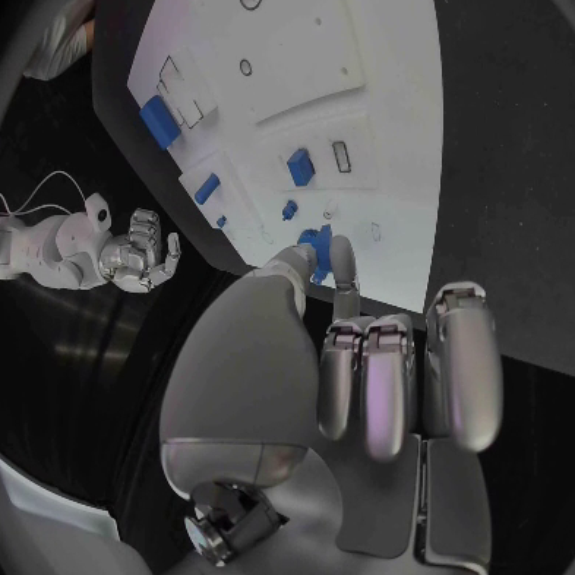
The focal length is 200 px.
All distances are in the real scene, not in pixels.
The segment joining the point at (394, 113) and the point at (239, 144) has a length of 6.5 in.
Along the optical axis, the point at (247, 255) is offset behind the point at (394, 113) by 12.4 in.
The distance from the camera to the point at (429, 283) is 7.6 in.
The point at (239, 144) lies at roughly 8.1 in from the camera.
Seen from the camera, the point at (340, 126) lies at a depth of 5.0 in.
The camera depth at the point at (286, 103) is 5.3 in.
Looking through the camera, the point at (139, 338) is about 42.3 in away.
